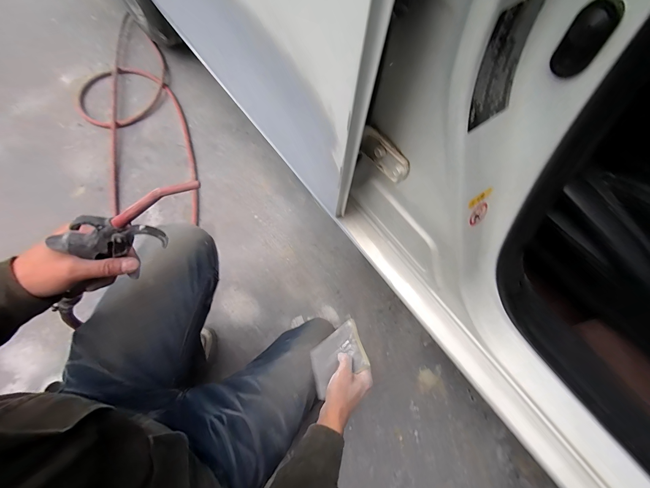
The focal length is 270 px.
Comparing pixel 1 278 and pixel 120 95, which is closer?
pixel 1 278

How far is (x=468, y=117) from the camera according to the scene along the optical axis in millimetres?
226

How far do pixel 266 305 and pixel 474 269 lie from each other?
566 mm

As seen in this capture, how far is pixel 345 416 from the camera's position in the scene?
1.361ft

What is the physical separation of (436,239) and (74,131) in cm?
118.5

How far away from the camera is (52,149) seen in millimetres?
944

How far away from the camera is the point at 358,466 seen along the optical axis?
67.7 cm

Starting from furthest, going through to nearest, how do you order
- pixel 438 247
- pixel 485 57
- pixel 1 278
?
pixel 438 247
pixel 1 278
pixel 485 57

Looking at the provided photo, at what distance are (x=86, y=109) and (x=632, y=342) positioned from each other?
5.120 ft

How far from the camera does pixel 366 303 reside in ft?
2.632

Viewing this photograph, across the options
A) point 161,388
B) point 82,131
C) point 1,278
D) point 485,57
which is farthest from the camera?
point 82,131

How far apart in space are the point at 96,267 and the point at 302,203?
634mm

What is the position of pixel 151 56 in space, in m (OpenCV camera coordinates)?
(-0.647, -0.700, 1.025)

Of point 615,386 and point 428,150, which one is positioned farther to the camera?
point 615,386

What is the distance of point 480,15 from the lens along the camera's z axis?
171 mm

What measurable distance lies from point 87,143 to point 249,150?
0.543 meters

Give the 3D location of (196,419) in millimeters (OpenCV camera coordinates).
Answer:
(-200, 271, 425)

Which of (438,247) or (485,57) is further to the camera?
(438,247)

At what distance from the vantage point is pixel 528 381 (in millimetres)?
486

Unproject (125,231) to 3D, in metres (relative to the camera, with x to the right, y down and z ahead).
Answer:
(-0.209, -0.013, 0.287)

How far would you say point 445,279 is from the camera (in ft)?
1.397

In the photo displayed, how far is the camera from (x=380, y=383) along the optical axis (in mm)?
733

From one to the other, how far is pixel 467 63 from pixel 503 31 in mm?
25
